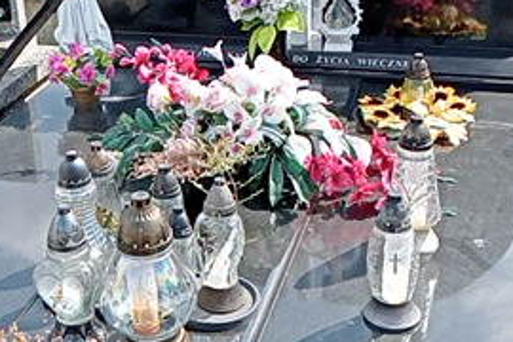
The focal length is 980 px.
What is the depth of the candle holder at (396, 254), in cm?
198.4
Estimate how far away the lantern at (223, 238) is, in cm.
201.5
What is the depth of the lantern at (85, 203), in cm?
205.3
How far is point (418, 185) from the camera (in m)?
2.17
